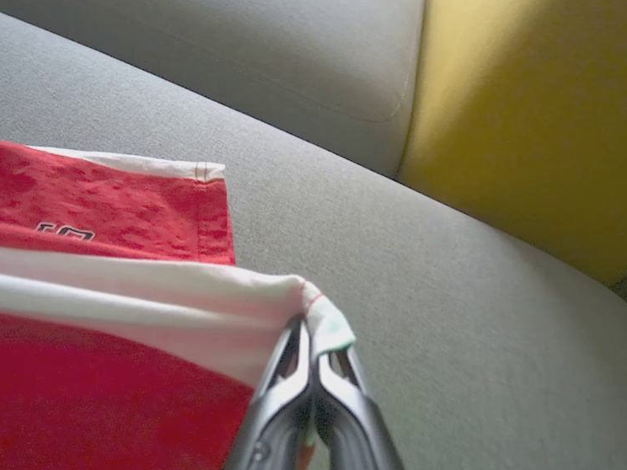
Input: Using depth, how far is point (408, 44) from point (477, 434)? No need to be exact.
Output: 0.56 m
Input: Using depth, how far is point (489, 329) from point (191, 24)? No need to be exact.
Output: 0.45 m
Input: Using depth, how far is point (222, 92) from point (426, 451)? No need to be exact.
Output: 0.44 m
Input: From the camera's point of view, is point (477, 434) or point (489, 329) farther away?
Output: Point (489, 329)
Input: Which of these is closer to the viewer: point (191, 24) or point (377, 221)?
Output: Point (377, 221)
